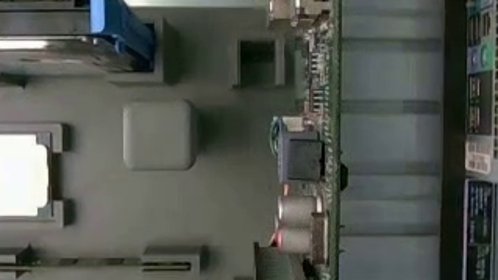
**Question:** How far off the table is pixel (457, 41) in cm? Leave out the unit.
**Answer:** 1.5

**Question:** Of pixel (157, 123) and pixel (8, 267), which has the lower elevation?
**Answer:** pixel (8, 267)

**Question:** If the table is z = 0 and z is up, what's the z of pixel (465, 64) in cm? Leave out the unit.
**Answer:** 1.6

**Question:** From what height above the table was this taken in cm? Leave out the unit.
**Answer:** 39.6

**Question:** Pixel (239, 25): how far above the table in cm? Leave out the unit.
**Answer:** 0.0

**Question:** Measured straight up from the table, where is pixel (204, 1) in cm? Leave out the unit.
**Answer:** 0.0

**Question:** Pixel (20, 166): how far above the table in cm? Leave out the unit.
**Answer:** 2.3

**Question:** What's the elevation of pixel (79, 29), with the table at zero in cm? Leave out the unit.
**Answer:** 15.5

